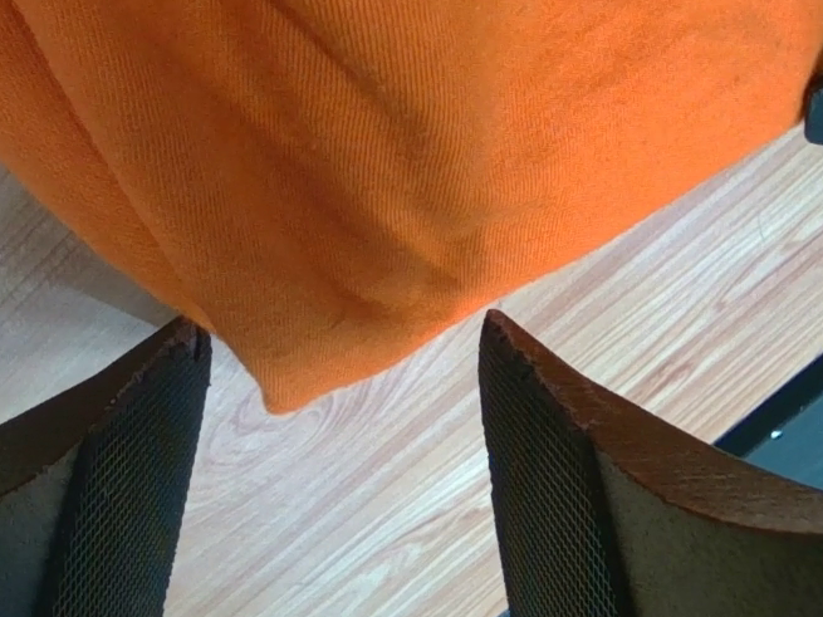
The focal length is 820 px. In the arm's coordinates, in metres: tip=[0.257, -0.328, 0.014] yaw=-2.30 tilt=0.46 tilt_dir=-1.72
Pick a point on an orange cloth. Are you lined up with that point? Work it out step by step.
Orange cloth: at (354, 16)
Spot straight below the gripper: (336, 325)
Offset right in the picture: about -0.003 m
Offset up in the picture: about 0.065 m
Picture right, in the arm's axes = (cos(yaw), sin(yaw)) = (cos(-2.30), sin(-2.30)) = (-0.666, -0.746)
Picture up, in the arm's axes = (-sin(yaw), cos(yaw)) = (0.746, -0.666)
Move = offset right * picture right + offset up * picture up = -0.003 * (-0.666, -0.746) + 0.065 * (0.746, -0.666) = (0.050, -0.041) m
Goal = tip + move = (0.257, -0.328) + (0.050, -0.041) = (0.307, -0.369) m
Distance to move = sqrt(0.050^2 + (-0.041)^2) = 0.065 m
Lined up (within 0.02 m)? 0.065 >= 0.02, so no
